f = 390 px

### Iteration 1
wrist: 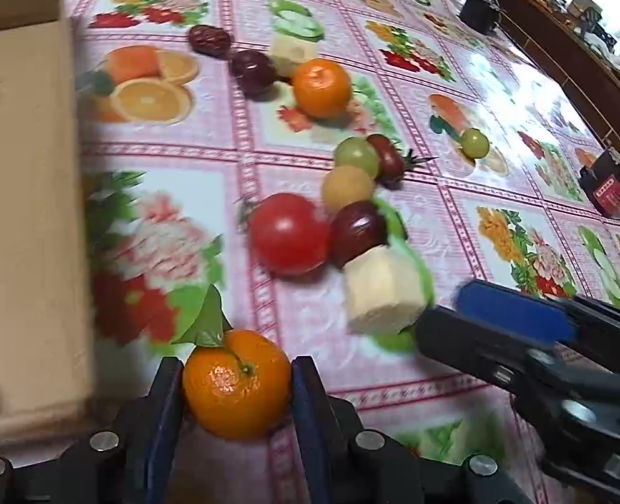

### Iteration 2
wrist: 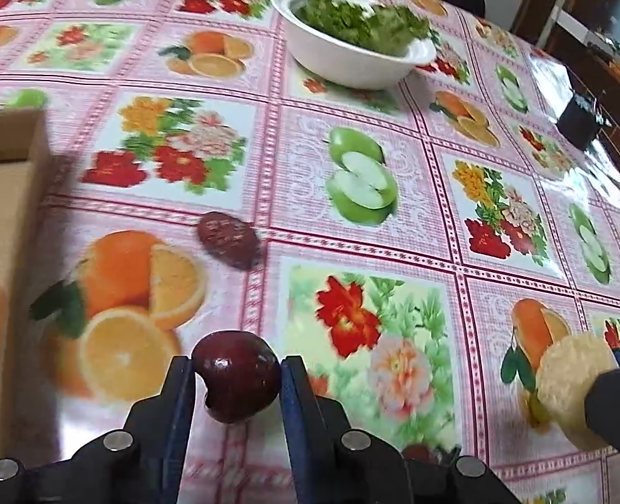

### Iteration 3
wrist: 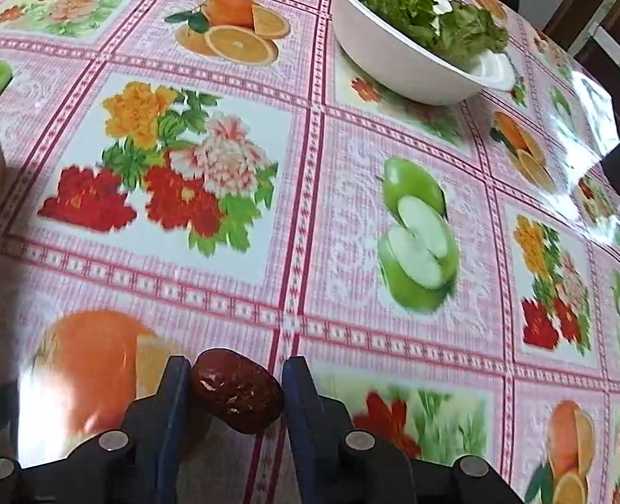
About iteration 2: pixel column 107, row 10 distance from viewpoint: 30.1 cm
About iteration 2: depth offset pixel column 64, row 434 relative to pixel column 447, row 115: -21.8 cm
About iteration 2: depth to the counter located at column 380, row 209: 23.6 cm
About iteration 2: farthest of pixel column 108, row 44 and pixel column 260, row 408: pixel column 108, row 44
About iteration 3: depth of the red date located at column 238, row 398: 10.7 cm
